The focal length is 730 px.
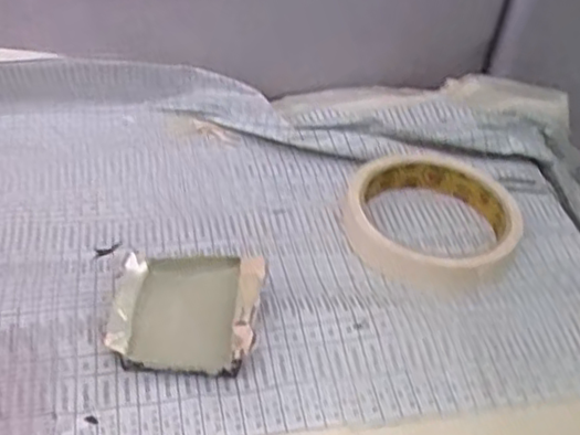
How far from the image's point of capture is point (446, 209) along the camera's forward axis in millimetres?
406

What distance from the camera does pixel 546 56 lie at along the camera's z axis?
1.610 feet

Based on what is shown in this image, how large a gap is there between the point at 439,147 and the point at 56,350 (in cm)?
24.9

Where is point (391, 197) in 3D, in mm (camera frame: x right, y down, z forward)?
(58, -12, 413)

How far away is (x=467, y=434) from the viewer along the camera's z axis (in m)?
0.296

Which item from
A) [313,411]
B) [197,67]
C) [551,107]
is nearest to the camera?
[313,411]

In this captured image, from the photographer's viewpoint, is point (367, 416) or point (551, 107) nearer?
point (367, 416)

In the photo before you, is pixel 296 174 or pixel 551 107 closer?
pixel 296 174

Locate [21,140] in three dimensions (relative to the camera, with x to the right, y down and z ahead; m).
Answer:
(-0.154, -0.044, 0.419)

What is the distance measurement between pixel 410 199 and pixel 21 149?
0.222 metres

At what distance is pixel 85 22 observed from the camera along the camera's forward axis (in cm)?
41.5

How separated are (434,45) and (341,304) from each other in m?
0.209

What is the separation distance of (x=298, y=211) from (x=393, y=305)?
3.30 inches

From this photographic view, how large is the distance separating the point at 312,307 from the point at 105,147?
6.73 inches

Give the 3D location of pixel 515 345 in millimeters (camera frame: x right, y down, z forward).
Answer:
(102, 58, 330)

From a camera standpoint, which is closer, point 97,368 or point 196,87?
point 97,368

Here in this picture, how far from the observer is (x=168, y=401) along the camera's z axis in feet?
0.979

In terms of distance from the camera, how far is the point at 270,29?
439mm

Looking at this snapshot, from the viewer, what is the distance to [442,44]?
466 millimetres

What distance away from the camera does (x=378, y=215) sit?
408 mm

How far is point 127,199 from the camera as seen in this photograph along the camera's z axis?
1.288ft

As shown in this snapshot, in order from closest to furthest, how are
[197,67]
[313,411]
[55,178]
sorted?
[313,411] < [55,178] < [197,67]

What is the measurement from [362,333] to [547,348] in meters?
0.086
